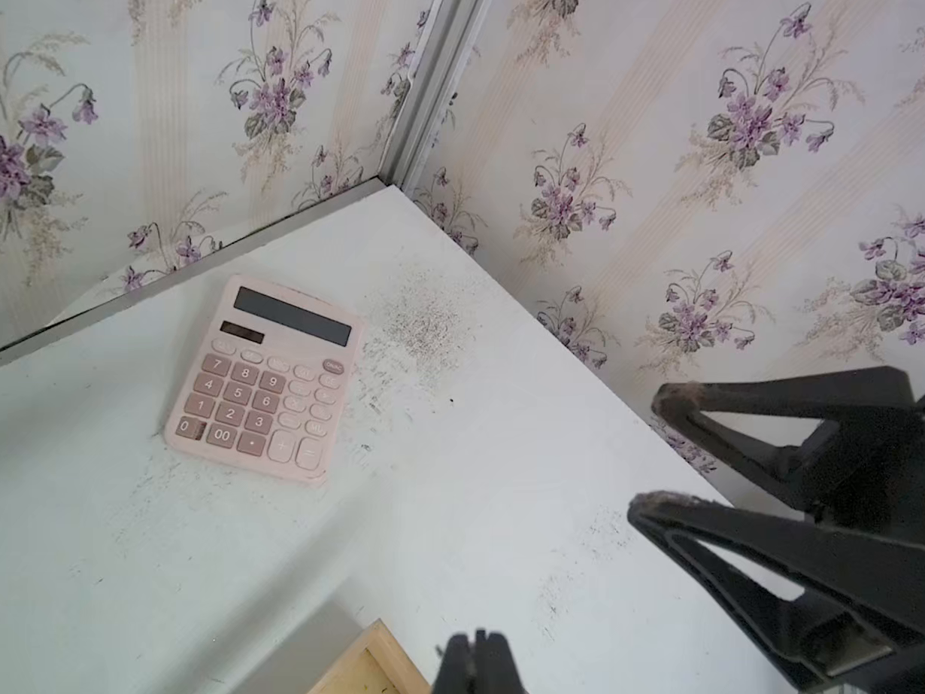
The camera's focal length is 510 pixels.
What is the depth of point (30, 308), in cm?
37.8
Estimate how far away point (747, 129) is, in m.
0.50
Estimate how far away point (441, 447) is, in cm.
48.2
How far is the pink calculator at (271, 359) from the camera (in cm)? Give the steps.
Physical size ≈ 14.6 cm
Edges: (240, 466), (292, 289)
Size in the image = sqrt((292 - 240)^2 + (466 - 289)^2) = 184 px
Distance = focal length * physical size / size in the image = 510 * 14.6 / 184 = 40.5 cm
